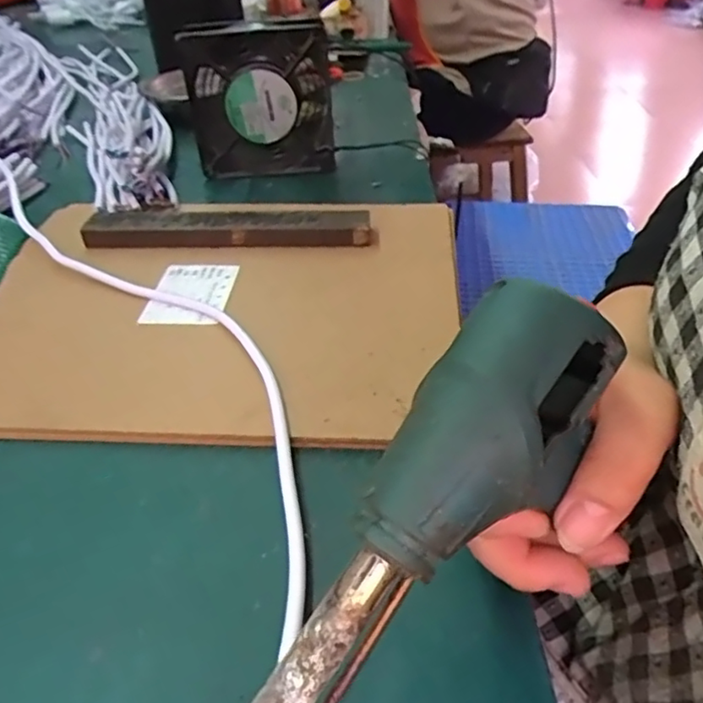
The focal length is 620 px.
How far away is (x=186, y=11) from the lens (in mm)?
767

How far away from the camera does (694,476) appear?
0.597ft

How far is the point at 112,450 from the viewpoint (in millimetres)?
296

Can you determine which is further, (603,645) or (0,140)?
(0,140)

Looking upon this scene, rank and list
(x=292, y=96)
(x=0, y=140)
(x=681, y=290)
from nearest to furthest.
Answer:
(x=681, y=290), (x=292, y=96), (x=0, y=140)

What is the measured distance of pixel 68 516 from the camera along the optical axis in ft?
0.868

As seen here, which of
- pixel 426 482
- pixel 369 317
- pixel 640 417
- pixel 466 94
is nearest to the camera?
pixel 426 482

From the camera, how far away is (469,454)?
15.5cm

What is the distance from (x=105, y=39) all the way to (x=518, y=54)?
85.2 cm

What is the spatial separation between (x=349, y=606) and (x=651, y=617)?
170 millimetres

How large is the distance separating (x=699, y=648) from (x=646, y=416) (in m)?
0.107

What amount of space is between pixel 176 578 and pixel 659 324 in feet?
0.675

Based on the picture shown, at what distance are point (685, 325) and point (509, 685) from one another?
0.133 metres

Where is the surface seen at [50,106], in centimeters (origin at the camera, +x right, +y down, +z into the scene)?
(-34.4, -28.0, 70.3)

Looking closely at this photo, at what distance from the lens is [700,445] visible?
0.179m

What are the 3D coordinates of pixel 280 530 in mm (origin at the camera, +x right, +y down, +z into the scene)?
(-29, 74, 255)

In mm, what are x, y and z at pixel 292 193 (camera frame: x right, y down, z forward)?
(-53, -143, 558)

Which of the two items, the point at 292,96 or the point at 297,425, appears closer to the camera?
the point at 297,425

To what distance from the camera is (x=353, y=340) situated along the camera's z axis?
354 mm

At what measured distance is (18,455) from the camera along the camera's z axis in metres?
0.294

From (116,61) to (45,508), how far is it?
2.906 feet

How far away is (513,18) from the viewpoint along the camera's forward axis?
1.327 metres
